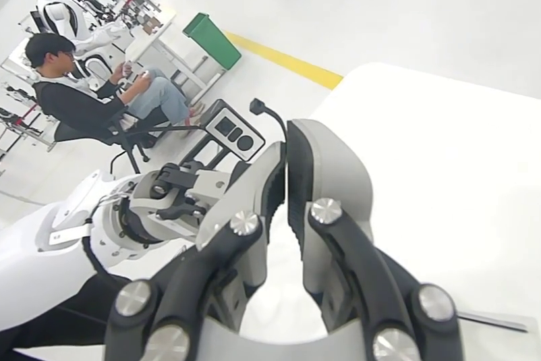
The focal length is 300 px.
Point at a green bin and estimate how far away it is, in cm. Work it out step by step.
Pixel: (200, 29)
Edges: (191, 21), (237, 60)
Size in the image = √((237 - 191)² + (60 - 21)²) = 60 px
Actual size ≈ 49.8 cm
Depth = focal length · actual size / size in the image = 300 · 49.8 / 60 = 249.0 cm
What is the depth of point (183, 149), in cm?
231.4
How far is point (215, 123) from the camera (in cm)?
30.0
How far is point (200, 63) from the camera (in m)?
3.051
